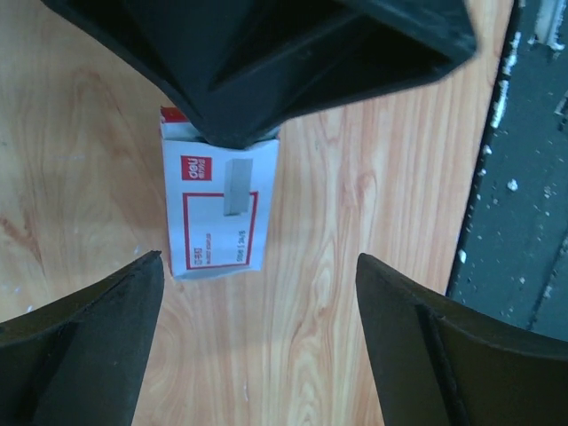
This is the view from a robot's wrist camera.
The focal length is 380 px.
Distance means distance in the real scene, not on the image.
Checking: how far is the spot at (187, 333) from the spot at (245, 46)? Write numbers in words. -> Six inches.
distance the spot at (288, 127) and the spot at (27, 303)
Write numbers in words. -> Five inches.
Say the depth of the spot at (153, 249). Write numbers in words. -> Six inches.
